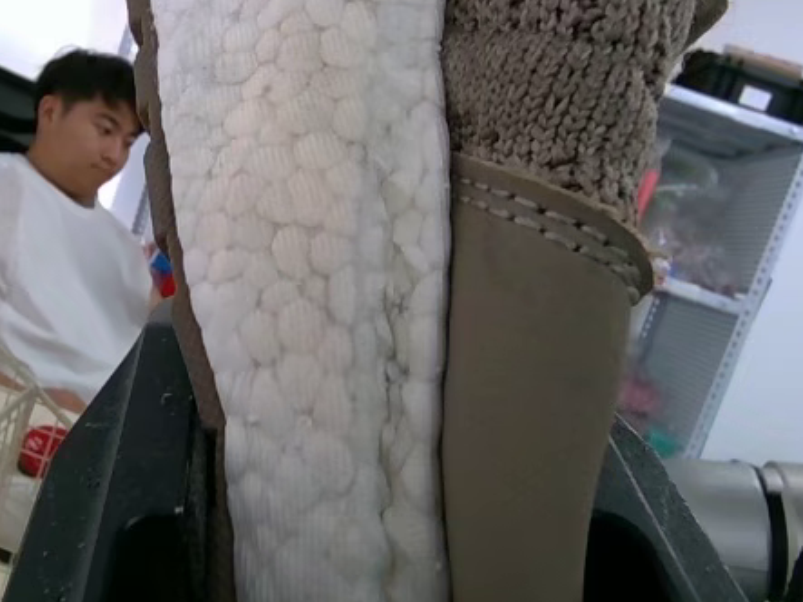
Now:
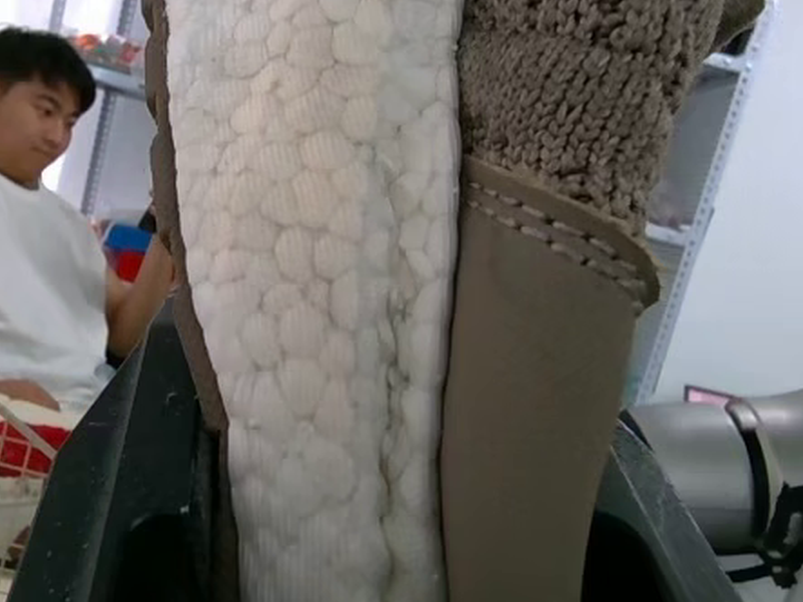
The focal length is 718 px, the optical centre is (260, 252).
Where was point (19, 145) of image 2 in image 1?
[78, 162]
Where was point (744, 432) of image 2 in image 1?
[768, 494]
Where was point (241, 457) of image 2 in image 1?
moved
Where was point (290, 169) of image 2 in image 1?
moved
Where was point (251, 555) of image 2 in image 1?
moved
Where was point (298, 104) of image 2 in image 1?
moved
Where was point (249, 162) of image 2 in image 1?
moved
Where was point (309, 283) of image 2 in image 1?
moved
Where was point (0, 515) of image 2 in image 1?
hidden
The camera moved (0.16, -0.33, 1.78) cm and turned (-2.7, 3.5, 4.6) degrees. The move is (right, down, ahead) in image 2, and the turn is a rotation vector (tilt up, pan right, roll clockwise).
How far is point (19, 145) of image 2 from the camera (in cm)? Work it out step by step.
In image 1: (78, 162)
Lens distortion: small
Corrected for the turn = (78, 162) rotated by (2.7, -3.5, -4.6) degrees = (21, 143)
Shift in x = 21 - 19 = 2 px, too small to triangulate
Depth by eye ~ 110.7 cm
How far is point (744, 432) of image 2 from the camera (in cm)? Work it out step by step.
In image 1: (768, 494)
Lens distortion: too large to triangulate
Depth by eye ~ 30.9 cm
